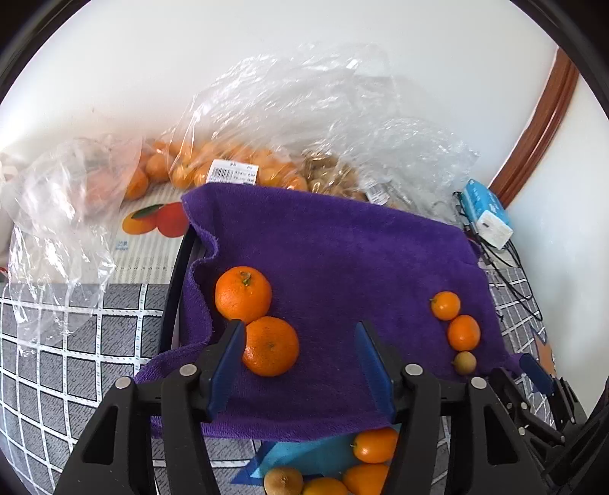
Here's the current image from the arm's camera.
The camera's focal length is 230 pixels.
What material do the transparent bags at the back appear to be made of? The transparent bags appear to be made of thin plastic.
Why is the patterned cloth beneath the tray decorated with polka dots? The cloth does not have polka dots; it has a grid of pale lines.
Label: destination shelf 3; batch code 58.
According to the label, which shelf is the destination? Shelf 3
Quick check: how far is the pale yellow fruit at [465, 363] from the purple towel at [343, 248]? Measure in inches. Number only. 7.0
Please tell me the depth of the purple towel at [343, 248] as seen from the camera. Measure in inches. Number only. 9.5
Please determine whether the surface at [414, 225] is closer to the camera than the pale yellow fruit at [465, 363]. no
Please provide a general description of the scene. Two black robotic grippers with blue fingertips are positioned over a work surface holding a cloth-covered area and several pieces of fruit. Bags of additional produce rest near a white wall in the background. A blue and white box and some dark cables are visible on the right.
